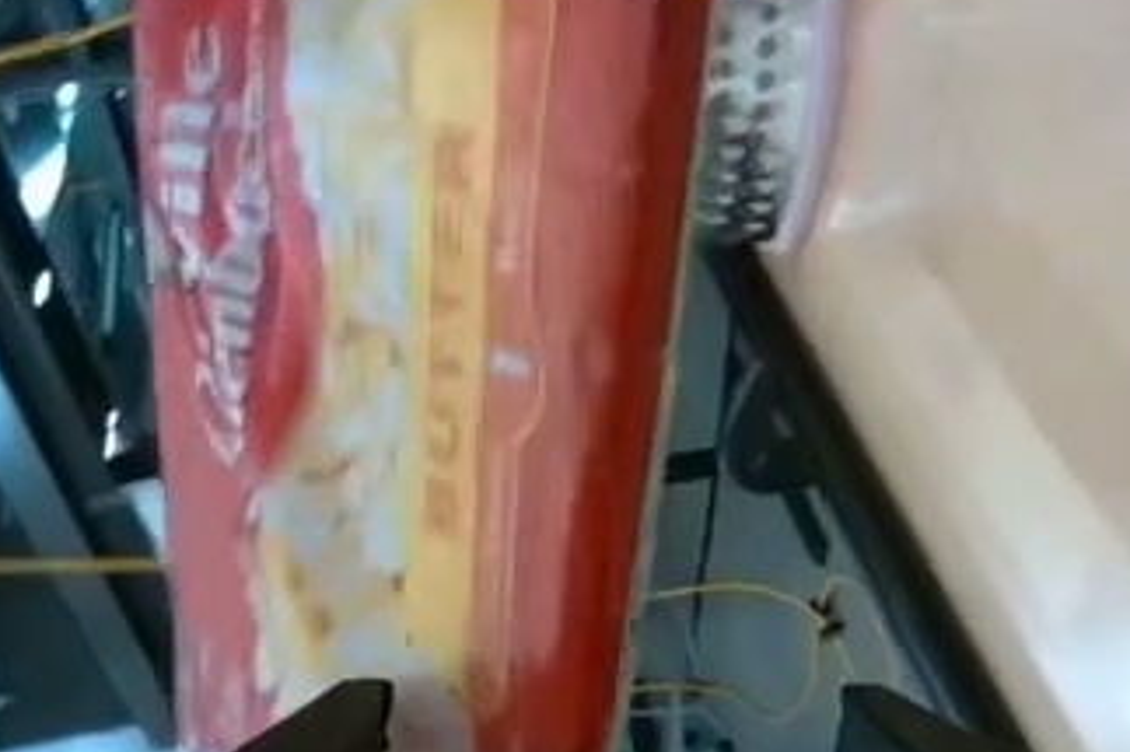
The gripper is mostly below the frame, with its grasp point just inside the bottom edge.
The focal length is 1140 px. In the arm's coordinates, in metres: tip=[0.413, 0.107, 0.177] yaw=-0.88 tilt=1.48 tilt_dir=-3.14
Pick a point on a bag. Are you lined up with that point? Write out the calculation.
Bag: at (418, 348)
Going straight down, the gripper lands at: (605, 730)
Gap right in the picture ≈ -0.034 m
Gap up in the picture ≈ 0.017 m
Picture right, in the arm's axes = (cos(yaw), sin(yaw)) = (cos(-0.88), sin(-0.88)) = (0.637, -0.771)
Picture up, in the arm's axes = (-sin(yaw), cos(yaw)) = (0.771, 0.637)
Move = gap right × picture right + gap up × picture up = -0.034 × (0.637, -0.771) + 0.017 × (0.771, 0.637) = (-0.009, 0.037) m
New position = tip + move = (0.413, 0.107) + (-0.009, 0.037) = (0.404, 0.144) m
Length of the move = √((-0.009)² + 0.037²) = 0.038 m
Lined up (within 0.02 m)? 0.038 ≥ 0.02, so no
